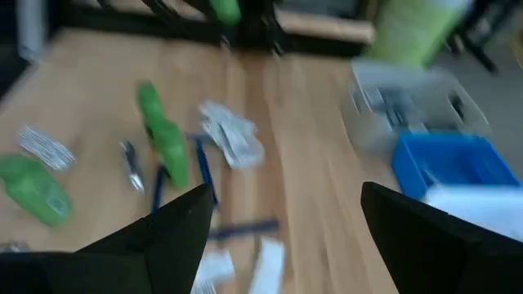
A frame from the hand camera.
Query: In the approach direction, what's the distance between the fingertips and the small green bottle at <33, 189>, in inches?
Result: 4.5
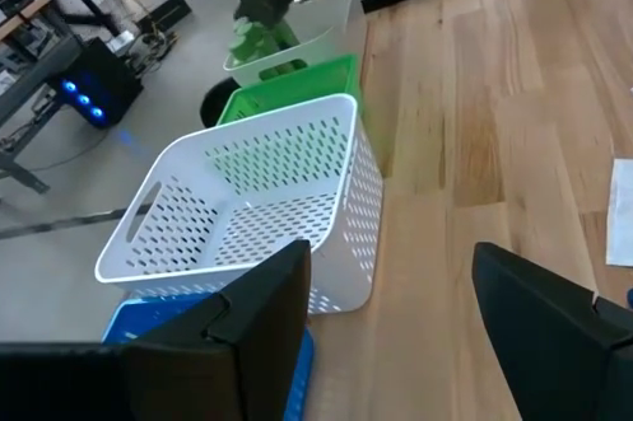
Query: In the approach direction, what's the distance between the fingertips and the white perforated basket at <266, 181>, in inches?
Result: 10.9
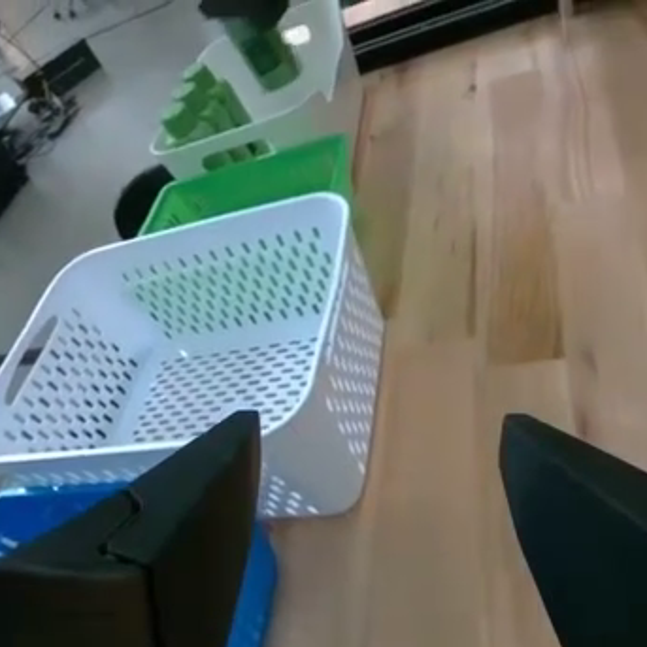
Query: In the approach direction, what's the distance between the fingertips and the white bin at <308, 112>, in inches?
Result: 13.9
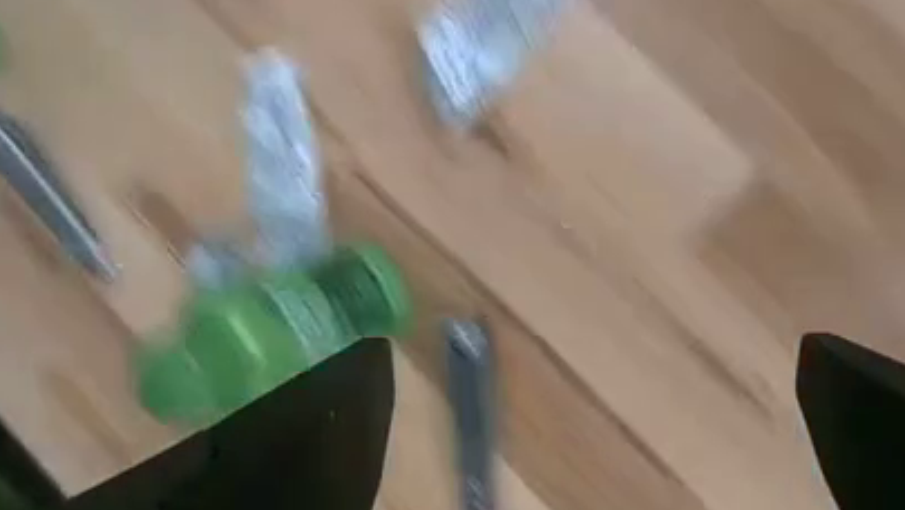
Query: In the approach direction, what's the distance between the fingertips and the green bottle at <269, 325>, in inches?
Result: 2.8
